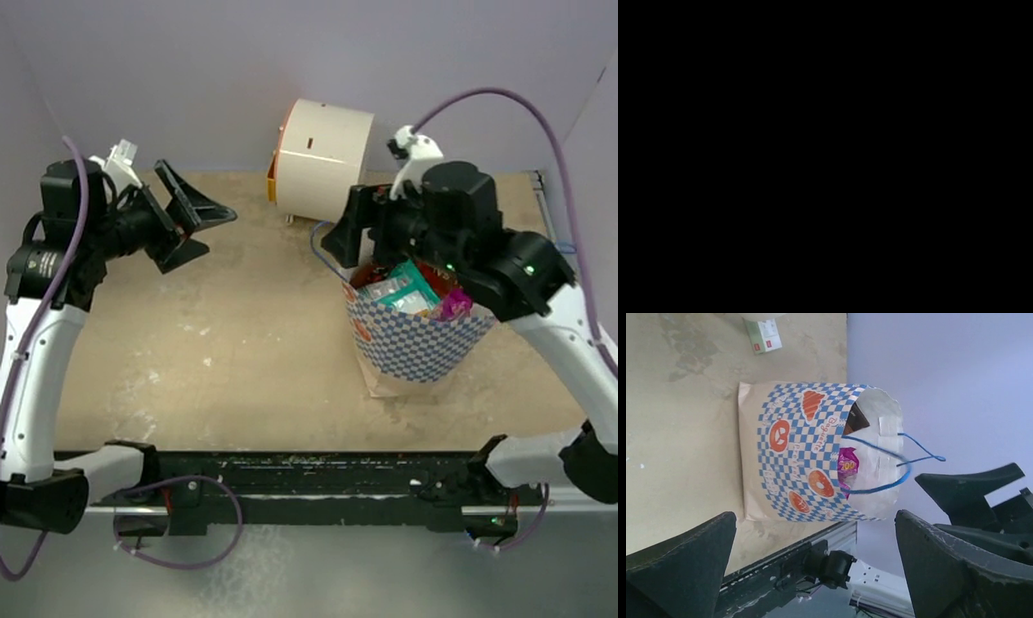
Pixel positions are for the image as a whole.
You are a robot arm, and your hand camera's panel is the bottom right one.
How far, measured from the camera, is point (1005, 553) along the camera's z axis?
9.33 inches

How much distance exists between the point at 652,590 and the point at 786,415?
0.364 metres

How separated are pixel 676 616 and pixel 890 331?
37.01 inches

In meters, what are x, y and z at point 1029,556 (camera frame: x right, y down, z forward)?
(0.174, 0.080, 0.231)

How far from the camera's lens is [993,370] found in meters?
0.719

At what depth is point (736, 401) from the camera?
535mm

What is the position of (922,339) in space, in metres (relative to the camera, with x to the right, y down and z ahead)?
(0.281, -0.380, 0.809)

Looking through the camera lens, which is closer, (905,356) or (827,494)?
(827,494)

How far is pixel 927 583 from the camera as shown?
0.101m

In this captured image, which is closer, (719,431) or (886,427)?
(719,431)

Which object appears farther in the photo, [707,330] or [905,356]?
[905,356]

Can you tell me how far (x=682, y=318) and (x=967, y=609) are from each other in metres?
0.538

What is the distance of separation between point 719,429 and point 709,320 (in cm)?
19.2

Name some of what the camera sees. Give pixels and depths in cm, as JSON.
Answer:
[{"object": "dark brown packet", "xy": [855, 421], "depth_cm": 61.0}, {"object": "small white box", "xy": [765, 337], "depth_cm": 54.6}]

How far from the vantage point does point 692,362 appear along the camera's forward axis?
0.457m

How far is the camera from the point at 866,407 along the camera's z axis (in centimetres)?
59.0

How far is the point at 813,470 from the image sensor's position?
1.225ft

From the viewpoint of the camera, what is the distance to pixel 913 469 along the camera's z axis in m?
0.847
